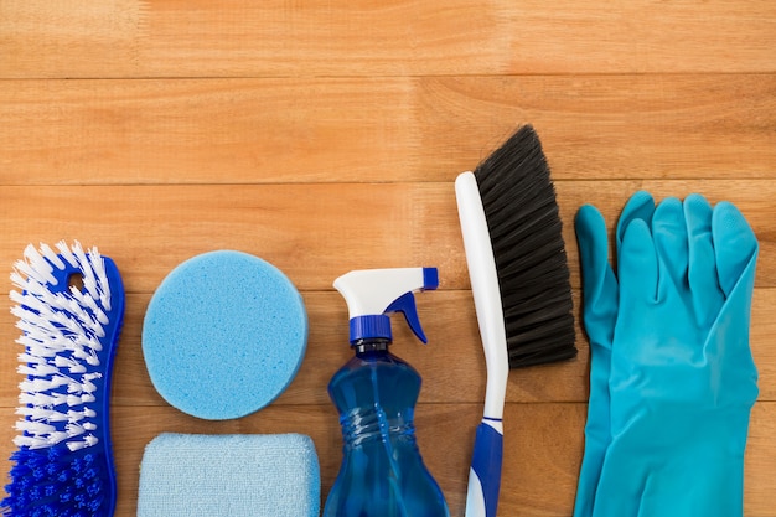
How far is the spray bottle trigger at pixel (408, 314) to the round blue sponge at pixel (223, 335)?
141 mm

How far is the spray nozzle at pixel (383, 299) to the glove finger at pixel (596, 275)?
183 mm

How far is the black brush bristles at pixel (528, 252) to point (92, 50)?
398 mm

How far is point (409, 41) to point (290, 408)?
318 mm

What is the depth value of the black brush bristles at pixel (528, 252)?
835 mm

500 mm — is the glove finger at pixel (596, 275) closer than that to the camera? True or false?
False

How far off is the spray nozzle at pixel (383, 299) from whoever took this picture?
799 mm

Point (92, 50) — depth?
889 mm

